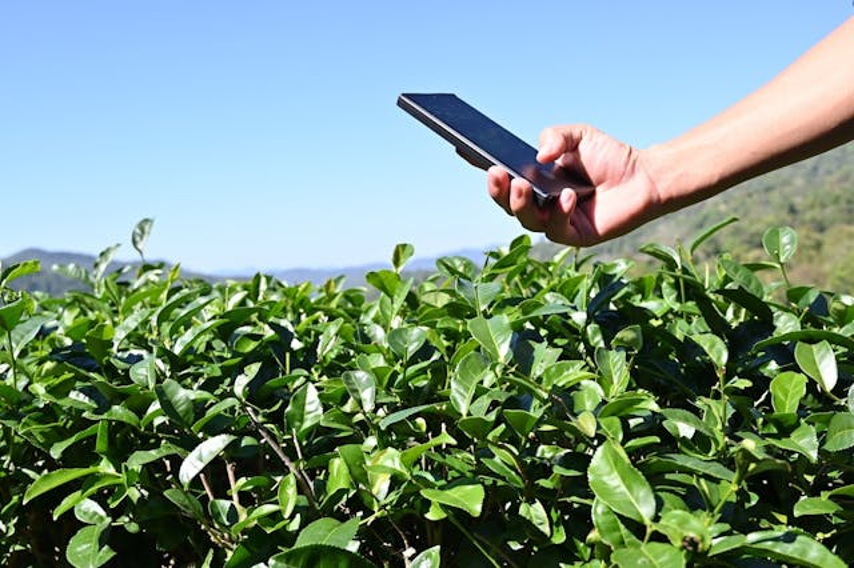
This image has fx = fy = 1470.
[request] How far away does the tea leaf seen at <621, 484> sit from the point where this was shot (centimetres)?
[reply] 82.1 cm
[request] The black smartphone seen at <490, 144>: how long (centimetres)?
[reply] 15.7 cm
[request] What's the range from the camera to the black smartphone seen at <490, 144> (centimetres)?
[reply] 109.4 cm
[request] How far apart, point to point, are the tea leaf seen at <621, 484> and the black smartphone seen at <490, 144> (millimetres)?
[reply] 353 mm
